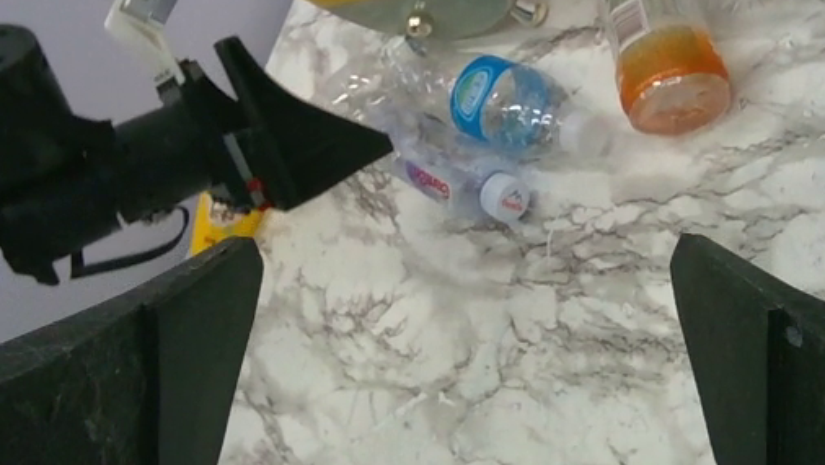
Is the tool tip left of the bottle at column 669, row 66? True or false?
True.
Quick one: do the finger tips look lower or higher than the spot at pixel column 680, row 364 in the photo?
In the photo, the finger tips appear higher than the spot at pixel column 680, row 364.
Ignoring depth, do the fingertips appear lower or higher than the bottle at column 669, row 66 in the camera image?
In the camera image, the fingertips appear lower than the bottle at column 669, row 66.
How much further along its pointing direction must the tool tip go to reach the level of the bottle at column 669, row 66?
Looking down the gripper's axis, the fingertips are behind the bottle at column 669, row 66 by 21.6 centimetres.
